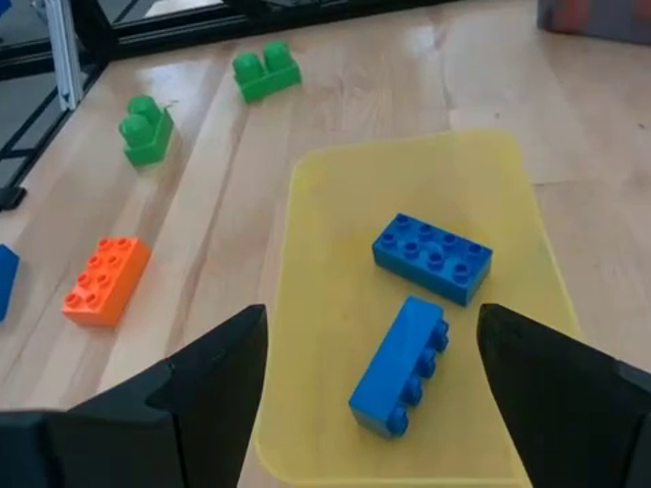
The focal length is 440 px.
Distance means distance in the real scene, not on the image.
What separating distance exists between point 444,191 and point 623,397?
9.03 inches

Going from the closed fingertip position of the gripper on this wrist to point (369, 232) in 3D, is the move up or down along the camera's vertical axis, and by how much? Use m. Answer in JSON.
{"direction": "up", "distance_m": 0.027}

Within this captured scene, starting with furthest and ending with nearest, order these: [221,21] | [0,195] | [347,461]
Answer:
1. [221,21]
2. [0,195]
3. [347,461]

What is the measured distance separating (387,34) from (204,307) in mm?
359

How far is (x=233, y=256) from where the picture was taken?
0.312m

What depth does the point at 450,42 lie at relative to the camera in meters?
0.439

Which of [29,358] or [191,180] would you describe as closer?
[29,358]

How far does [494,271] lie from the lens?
25.9 centimetres

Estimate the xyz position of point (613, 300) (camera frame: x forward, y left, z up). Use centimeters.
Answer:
(23.6, -15.7, -3.1)

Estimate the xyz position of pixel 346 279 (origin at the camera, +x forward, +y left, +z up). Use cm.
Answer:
(27.8, -1.3, -2.3)

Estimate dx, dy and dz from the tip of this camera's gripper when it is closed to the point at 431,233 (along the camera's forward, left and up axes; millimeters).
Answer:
(150, -51, 25)

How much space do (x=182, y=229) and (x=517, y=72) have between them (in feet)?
1.039

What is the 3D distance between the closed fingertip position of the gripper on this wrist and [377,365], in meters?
0.105

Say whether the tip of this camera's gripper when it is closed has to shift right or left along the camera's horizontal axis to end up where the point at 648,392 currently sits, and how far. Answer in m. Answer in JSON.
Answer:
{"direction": "right", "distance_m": 0.035}

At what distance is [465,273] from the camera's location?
23.9 cm

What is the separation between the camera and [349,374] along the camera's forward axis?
238 mm

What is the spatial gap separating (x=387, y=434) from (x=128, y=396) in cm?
16.5

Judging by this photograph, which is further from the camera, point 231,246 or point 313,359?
point 231,246

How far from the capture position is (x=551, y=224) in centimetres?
27.5

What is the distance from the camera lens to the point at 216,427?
7.2 centimetres

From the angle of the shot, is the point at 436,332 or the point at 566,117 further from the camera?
the point at 566,117

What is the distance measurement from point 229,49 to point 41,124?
0.773 feet

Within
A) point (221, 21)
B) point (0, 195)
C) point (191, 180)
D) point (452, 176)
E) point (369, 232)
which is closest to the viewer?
point (452, 176)

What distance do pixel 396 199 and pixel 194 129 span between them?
24.0 centimetres

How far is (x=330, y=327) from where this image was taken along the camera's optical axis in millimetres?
260

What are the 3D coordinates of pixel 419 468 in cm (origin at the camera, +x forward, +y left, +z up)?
(20.2, -4.4, -10.5)

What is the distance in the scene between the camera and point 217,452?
0.073m
